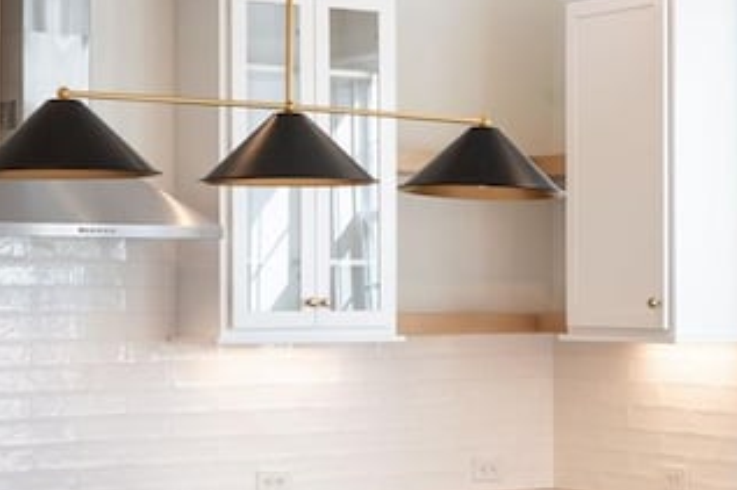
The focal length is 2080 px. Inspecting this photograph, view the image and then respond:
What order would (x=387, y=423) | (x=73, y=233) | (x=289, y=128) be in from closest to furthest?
(x=289, y=128) < (x=73, y=233) < (x=387, y=423)

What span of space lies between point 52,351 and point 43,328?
0.08m

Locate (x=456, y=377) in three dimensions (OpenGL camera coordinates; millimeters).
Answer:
(296, -445, -6986)

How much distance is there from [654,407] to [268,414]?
125cm

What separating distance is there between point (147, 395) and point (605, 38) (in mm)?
1781

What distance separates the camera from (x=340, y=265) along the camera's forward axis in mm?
6329

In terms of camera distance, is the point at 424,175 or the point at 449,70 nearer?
the point at 424,175

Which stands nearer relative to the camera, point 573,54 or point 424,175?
point 424,175

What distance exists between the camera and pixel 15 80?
603 centimetres

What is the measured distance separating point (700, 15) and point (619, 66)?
303 mm

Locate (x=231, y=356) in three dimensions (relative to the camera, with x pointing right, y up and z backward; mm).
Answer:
(-428, -349, -6534)

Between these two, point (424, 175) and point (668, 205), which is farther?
point (668, 205)

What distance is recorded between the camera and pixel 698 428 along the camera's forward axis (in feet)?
21.5

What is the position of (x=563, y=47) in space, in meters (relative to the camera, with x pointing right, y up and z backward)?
(0.68, 0.68, -7.21)

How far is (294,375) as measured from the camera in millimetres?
6641

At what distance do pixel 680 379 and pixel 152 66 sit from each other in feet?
6.34

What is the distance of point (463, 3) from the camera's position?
7031 mm

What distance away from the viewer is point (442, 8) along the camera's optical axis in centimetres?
698

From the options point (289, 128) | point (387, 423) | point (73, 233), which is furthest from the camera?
point (387, 423)

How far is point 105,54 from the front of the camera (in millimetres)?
6321

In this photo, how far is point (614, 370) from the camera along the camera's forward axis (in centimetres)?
691

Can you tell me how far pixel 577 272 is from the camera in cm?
653

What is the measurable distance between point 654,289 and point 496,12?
4.40 feet
